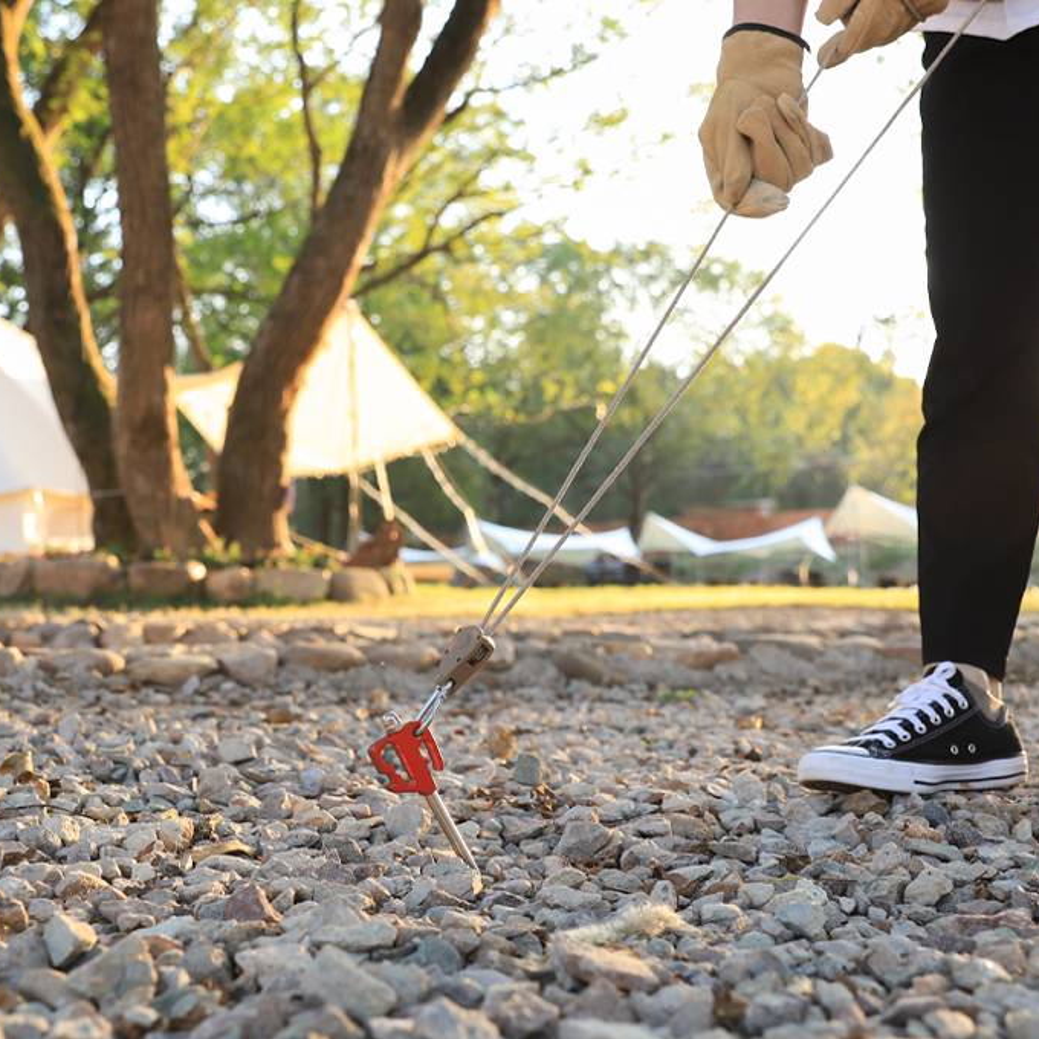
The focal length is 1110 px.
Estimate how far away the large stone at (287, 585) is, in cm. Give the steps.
Opposite edges: (255, 585), (328, 585)
True size ≈ 37.9 cm
Size in pixels = 328 − 255 = 73 px
Distance from the camera = focal length × true size ÷ size in pixels = 1110 × 37.9 ÷ 73 = 576.3 cm
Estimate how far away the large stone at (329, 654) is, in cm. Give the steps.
Opposite edges: (281, 656), (366, 659)
True size ≈ 22.9 cm
Size in pixels = √((366 − 281)² + (659 − 656)²) = 85 px
Distance from the camera = focal length × true size ÷ size in pixels = 1110 × 22.9 ÷ 85 = 299.0 cm
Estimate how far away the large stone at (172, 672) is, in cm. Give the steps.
Opposite edges: (126, 672), (218, 666)
True size ≈ 22.6 cm
Size in pixels = √((218 − 126)² + (672 − 666)²) = 92 px
Distance from the camera = focal length × true size ÷ size in pixels = 1110 × 22.6 ÷ 92 = 272.7 cm
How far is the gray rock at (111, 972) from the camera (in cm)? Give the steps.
Opposite edges: (66, 983), (152, 957)
True size ≈ 7.3 cm
Size in pixels = √((152 − 66)² + (983 − 957)²) = 90 px
Distance from the camera = focal length × true size ÷ size in pixels = 1110 × 7.3 ÷ 90 = 90.0 cm
